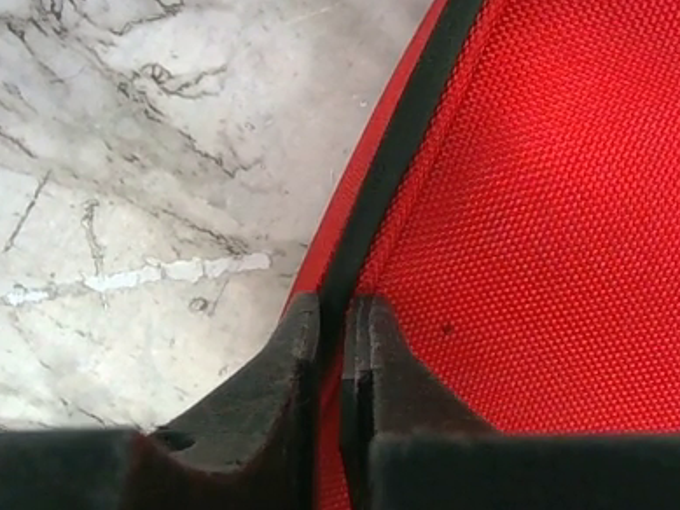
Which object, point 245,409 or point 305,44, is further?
point 305,44

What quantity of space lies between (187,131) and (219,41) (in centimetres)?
3.1

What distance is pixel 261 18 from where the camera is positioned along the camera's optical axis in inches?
8.72

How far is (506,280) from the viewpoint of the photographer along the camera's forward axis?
148mm

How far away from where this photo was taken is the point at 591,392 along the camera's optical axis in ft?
0.504

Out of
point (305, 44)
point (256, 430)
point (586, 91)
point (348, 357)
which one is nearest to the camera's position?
point (256, 430)

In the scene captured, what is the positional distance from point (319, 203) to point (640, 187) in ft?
0.384

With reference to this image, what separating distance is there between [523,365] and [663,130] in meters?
0.059

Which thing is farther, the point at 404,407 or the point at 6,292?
the point at 6,292

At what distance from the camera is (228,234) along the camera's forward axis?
23.8 cm

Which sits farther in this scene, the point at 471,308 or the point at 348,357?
the point at 471,308

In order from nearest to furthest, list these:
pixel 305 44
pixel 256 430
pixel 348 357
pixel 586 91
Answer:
pixel 256 430, pixel 348 357, pixel 586 91, pixel 305 44

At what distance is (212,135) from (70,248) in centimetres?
6.2

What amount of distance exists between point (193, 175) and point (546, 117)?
131 mm

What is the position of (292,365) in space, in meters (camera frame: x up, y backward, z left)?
(-0.016, -0.102, 0.007)

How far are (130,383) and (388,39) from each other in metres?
0.150

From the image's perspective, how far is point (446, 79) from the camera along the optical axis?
0.437ft

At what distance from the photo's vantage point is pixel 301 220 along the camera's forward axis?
0.237 meters

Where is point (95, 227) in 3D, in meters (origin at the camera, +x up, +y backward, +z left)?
(0.009, -0.236, 0.082)

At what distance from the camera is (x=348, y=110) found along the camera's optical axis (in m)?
0.229

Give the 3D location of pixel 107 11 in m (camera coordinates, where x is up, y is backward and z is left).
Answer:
(0.078, -0.220, 0.074)

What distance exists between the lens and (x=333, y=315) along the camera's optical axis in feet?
0.420

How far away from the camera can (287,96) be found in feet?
0.746
